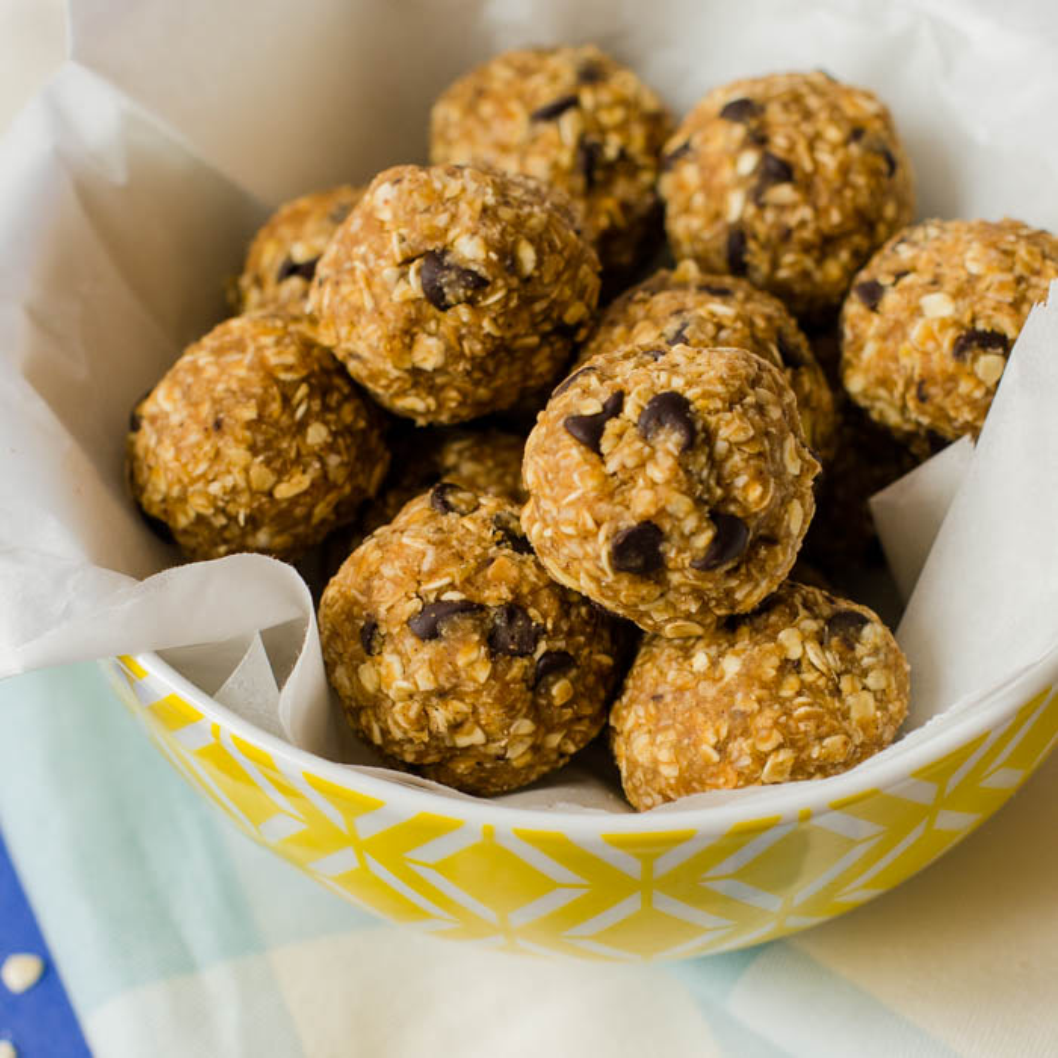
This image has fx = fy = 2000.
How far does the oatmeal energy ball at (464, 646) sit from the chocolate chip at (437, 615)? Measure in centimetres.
0.5 centimetres.
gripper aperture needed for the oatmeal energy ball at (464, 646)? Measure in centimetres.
4.0 centimetres.
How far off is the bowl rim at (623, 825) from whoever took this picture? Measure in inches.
9.5 inches.
